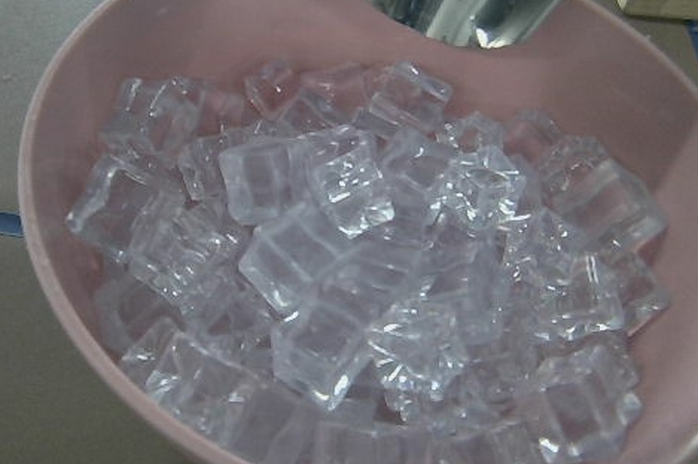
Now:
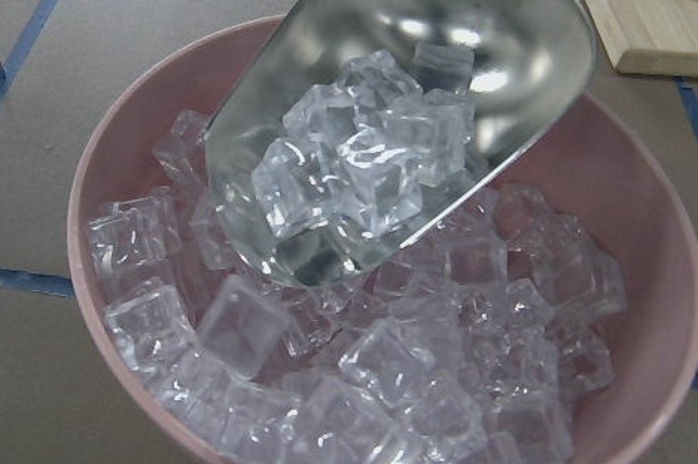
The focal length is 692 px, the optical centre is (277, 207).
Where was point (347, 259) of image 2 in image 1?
moved
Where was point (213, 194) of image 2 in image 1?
moved
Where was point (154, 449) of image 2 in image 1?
[114, 402]
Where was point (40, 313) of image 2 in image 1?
out of view
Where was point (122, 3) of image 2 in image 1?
out of view
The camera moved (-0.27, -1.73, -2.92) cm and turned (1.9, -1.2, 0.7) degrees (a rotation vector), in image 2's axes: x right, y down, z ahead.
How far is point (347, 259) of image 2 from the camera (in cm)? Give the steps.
Same point in image 1: it moved, so can't triangulate
Estimated depth ≈ 22.1 cm
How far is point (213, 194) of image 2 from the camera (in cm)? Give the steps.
Same point in image 1: it moved, so can't triangulate
Estimated depth ≈ 23.9 cm
